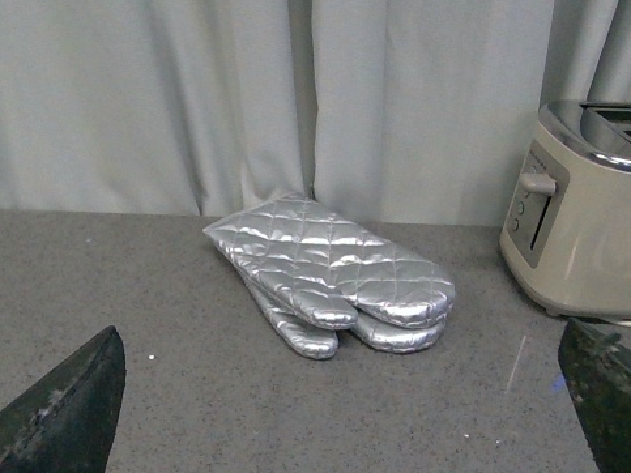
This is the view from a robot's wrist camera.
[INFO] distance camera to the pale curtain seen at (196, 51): 0.581 m
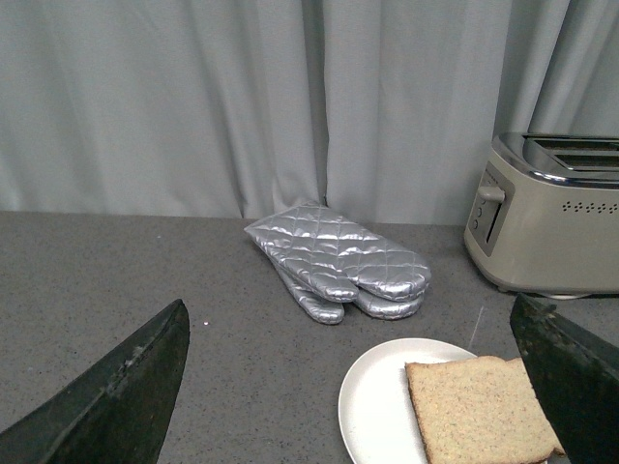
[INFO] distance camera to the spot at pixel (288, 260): 0.527 m
